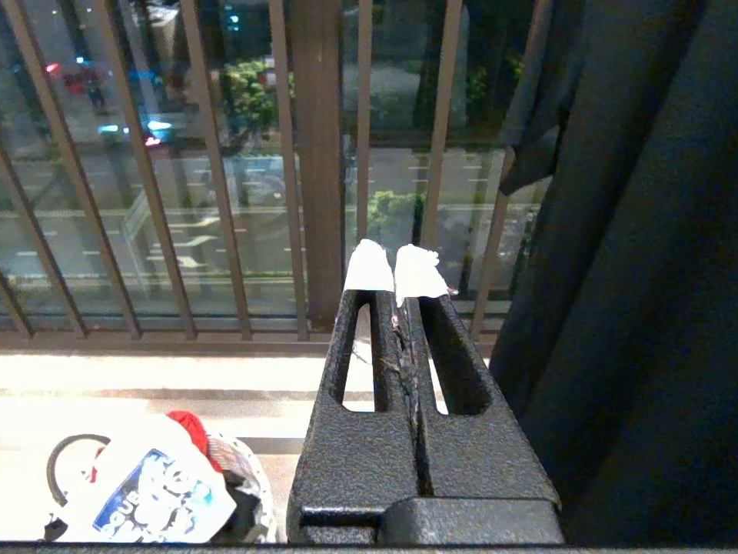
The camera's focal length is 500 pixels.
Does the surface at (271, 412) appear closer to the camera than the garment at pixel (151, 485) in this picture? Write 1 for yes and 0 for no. 0
